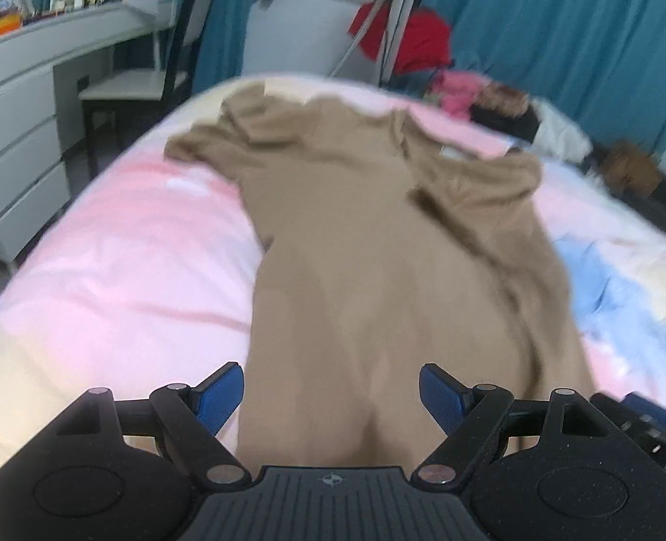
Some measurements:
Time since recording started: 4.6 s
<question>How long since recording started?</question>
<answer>It has been 4.6 s since recording started.</answer>
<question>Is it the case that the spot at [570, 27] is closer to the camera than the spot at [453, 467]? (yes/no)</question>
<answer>no</answer>
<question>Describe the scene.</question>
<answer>A brown garment is spread out on a bed with pastel pink, cream and blue bedding, in front of an open black gripper. Behind it are teal curtains and a pile of clothes or fabrics in mixed colours. On the left are a white desk with drawers and a dark-framed chair.</answer>
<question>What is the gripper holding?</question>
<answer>The gripper isn't holding anything; its jaws are open and empty.</answer>
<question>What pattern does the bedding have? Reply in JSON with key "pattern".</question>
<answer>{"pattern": "blurred patches of pastel colour"}</answer>
